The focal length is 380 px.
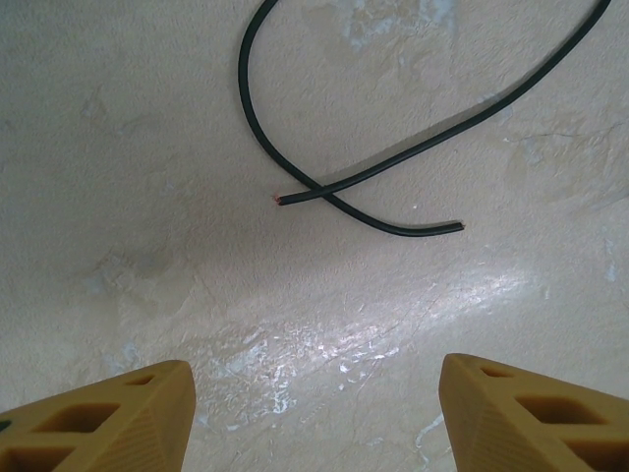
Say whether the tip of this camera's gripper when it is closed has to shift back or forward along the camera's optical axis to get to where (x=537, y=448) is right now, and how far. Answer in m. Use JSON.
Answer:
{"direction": "back", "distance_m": 0.038}

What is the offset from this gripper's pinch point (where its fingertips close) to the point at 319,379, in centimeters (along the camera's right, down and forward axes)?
(0.3, 2.5, 6.2)

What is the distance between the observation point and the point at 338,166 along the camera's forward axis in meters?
0.141

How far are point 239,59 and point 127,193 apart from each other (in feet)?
0.200

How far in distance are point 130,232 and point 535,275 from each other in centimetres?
16.1

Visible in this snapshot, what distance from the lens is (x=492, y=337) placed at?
161 mm

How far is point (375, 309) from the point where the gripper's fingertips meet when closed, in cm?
6.4

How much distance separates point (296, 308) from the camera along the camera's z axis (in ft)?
0.489

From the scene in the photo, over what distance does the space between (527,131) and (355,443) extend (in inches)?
5.72

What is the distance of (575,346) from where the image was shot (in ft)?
0.544

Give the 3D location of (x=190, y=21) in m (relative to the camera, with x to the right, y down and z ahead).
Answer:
(-0.041, -0.071, 0.128)

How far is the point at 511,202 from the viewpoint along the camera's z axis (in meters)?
0.151

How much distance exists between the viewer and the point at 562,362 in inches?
6.55

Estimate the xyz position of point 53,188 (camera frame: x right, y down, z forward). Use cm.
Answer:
(-9.0, -1.6, 13.2)

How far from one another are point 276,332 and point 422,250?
0.066m

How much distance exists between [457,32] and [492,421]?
129 mm

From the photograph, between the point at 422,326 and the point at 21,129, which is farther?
the point at 422,326

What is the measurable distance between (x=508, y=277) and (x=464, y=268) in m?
0.020

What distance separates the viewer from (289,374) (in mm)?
154

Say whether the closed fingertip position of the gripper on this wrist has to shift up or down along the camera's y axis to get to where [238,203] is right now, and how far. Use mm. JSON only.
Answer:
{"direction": "up", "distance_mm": 45}

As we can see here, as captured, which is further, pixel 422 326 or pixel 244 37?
pixel 422 326

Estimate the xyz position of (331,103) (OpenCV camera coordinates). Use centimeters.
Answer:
(0.8, -4.7, 13.7)

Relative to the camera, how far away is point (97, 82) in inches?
5.04

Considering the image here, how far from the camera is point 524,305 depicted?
0.523 feet
